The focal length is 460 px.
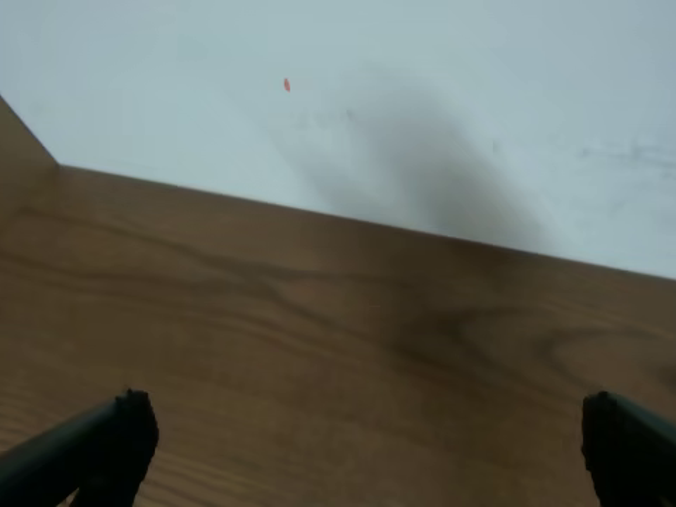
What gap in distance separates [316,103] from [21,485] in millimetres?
356

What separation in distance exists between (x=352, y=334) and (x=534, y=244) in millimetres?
202

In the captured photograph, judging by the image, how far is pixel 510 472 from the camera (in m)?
0.355

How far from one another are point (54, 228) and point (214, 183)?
0.193 metres

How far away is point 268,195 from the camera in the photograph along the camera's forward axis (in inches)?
20.43

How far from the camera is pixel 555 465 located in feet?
1.160

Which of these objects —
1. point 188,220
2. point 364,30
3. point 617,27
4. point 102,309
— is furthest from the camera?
point 188,220

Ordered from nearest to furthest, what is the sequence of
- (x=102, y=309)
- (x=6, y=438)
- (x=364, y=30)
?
(x=364, y=30) → (x=6, y=438) → (x=102, y=309)

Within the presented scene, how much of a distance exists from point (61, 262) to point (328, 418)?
34.4cm

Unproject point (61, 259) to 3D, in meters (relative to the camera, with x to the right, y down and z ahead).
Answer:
(-0.304, 0.007, 0.515)

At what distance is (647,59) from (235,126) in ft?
1.092

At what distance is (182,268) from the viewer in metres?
0.493

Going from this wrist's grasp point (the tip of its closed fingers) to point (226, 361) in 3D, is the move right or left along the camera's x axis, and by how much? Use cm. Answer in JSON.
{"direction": "left", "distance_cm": 10.7}

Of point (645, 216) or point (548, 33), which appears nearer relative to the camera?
point (548, 33)

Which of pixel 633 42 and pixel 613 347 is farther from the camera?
pixel 613 347

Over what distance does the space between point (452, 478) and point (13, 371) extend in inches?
16.32

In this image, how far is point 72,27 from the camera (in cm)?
39.8

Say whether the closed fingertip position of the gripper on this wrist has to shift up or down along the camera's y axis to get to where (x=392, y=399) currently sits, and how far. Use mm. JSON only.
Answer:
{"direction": "down", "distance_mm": 93}

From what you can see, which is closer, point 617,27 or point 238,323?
point 617,27

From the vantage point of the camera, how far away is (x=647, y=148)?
0.321m

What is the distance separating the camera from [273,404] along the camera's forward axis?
15.88 inches

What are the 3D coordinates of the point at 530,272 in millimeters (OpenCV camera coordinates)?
(193, 19, 450)

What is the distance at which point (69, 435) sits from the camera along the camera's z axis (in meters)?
0.077

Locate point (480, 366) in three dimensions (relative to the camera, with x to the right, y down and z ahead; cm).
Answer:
(12.8, 10.2, 40.4)

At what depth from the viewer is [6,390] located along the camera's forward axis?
435 mm

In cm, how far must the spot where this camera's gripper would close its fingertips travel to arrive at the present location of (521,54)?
28.2

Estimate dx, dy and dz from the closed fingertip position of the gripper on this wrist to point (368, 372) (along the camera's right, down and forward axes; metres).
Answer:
(0.024, 0.073, 0.316)
